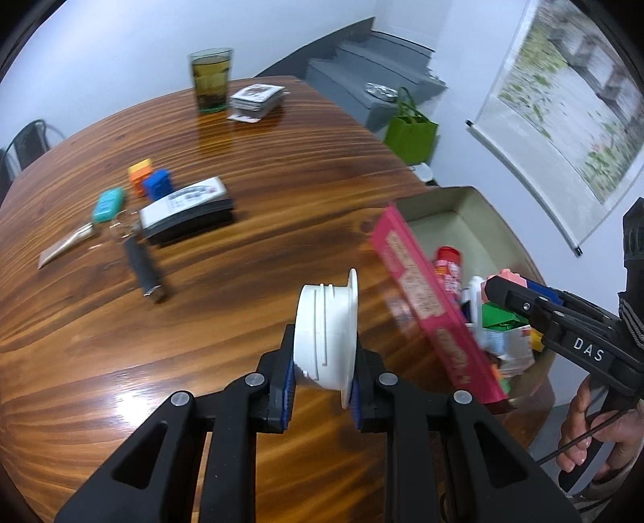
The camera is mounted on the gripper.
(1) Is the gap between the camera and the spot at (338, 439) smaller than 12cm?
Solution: no
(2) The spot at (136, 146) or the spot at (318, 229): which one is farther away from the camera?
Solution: spot at (136, 146)
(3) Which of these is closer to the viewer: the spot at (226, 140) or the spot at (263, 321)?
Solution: spot at (263, 321)
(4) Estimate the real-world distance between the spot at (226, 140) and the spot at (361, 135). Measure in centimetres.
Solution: 24.2
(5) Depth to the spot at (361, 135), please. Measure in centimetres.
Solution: 40.8
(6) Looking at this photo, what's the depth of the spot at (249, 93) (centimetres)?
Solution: 36.4
